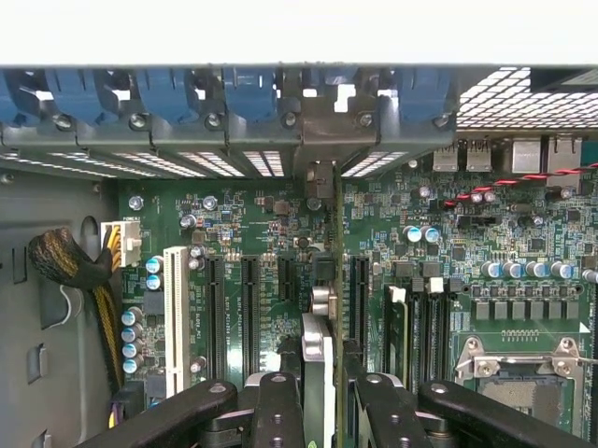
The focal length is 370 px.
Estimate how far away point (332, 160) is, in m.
0.132
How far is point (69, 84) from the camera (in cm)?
8.4
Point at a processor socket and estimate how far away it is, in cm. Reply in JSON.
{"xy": [519, 369], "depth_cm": 21.2}
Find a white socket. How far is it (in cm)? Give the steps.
Position in the image: (175, 309)
Opposite edges: (165, 322), (189, 322)
Apparent span = 189 − 165 = 24 px
True span ≈ 1.3 cm
Distance = focal length × true span / apparent span = 370 × 1.3 / 24 = 20.0 cm
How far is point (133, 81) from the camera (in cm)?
9.4
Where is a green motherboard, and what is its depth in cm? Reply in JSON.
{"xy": [233, 225], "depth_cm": 20.8}
